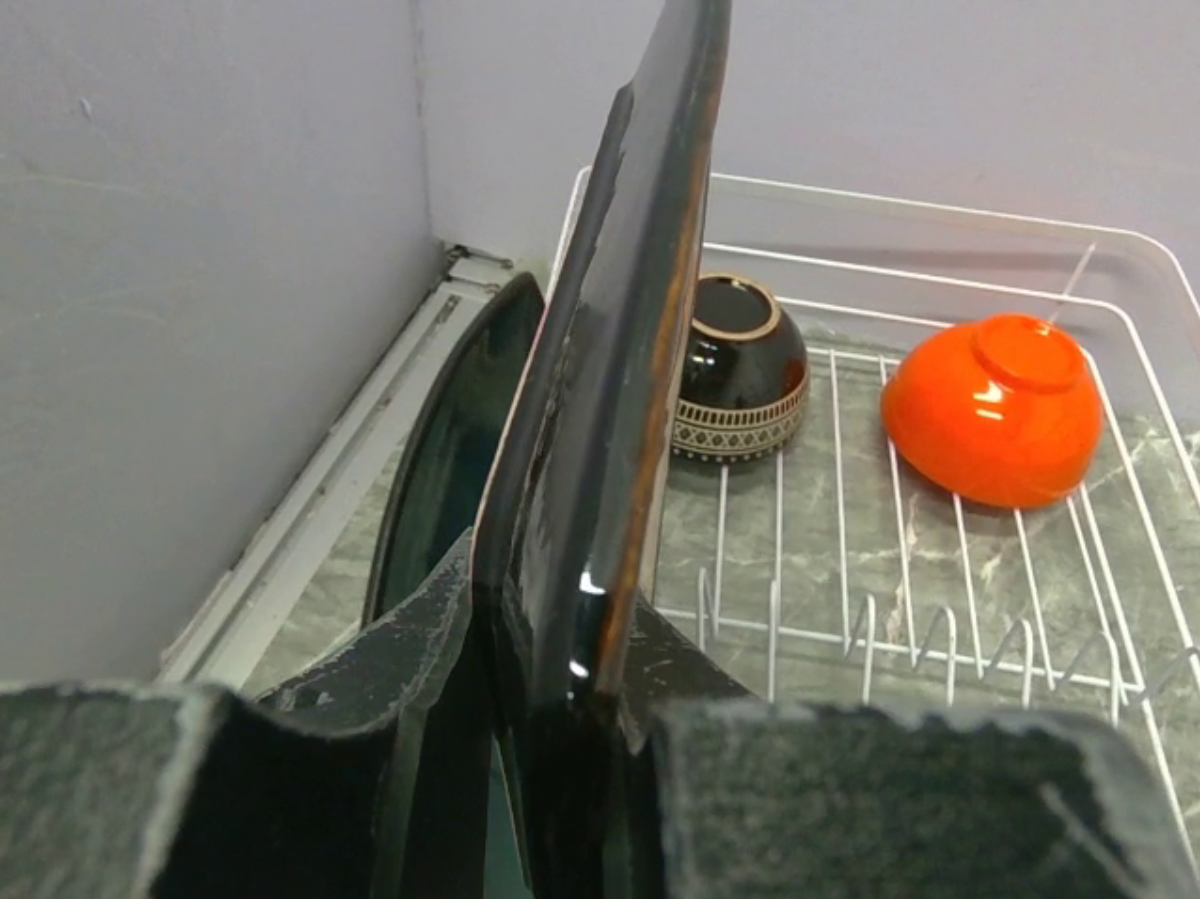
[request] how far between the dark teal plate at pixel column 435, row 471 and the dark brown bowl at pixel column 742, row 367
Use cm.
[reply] About 23.5 cm
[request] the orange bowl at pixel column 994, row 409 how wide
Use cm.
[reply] About 10.1 cm
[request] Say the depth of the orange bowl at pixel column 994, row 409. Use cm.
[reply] About 39.4 cm
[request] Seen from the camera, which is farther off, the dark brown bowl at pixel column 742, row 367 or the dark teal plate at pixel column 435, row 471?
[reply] The dark brown bowl
